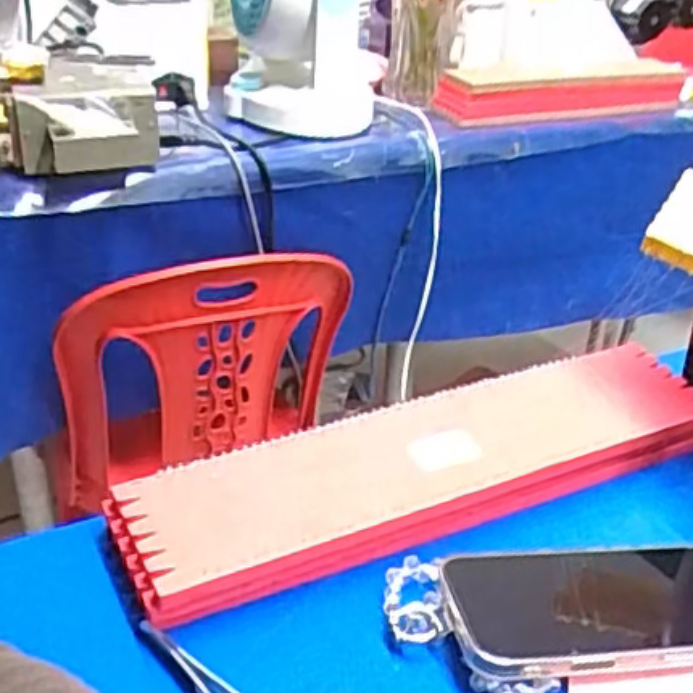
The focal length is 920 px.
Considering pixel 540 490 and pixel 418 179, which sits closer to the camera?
pixel 540 490

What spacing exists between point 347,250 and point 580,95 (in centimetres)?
37.4

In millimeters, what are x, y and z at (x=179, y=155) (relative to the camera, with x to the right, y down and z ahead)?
(-183, -209, 1006)

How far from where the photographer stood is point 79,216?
1.008 meters

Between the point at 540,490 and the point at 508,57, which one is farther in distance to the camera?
the point at 508,57

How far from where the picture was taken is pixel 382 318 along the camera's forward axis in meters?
1.274

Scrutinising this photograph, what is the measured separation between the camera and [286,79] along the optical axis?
1.154 metres

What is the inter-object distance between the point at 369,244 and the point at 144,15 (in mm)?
391

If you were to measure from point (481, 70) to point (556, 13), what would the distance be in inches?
5.57

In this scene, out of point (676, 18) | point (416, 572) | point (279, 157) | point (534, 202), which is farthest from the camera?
point (676, 18)

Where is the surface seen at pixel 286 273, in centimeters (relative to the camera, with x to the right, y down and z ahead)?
(-6.6, -8.1, 101.0)

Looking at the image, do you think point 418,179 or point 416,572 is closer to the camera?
point 416,572

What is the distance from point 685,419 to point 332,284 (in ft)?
1.919

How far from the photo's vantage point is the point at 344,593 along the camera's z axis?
45.5 centimetres

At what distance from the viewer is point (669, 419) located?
54.4 centimetres

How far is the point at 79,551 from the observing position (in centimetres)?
47.7

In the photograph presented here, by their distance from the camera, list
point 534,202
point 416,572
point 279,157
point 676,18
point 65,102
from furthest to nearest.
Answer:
point 676,18, point 534,202, point 279,157, point 65,102, point 416,572

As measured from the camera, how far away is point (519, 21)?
1268 millimetres

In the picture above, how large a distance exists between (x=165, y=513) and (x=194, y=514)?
0.014 m

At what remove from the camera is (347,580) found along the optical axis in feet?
1.530

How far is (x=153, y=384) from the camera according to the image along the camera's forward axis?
1.060 metres

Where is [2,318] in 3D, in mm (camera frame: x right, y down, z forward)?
(-380, -31, 1014)

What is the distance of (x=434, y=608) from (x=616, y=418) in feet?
0.573
